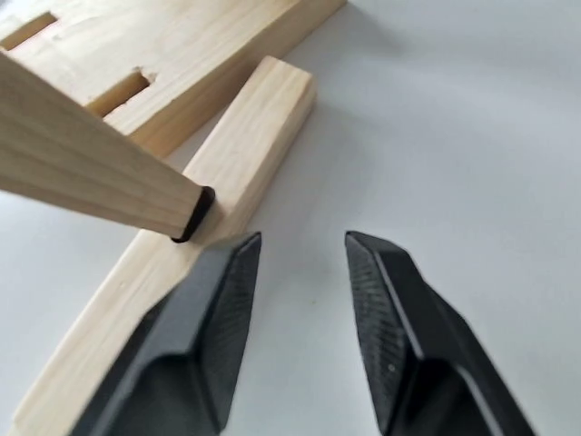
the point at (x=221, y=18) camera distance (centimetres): 16.4
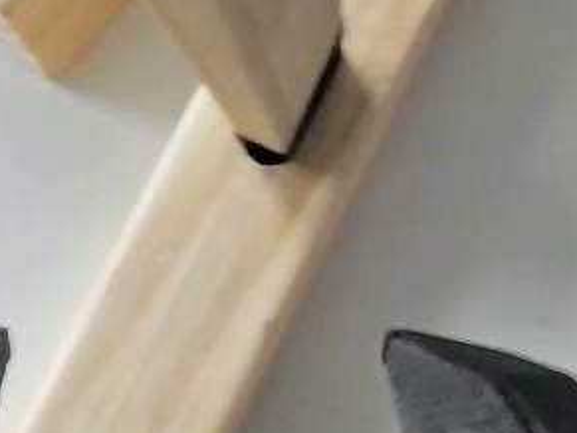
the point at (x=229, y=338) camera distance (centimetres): 10.9
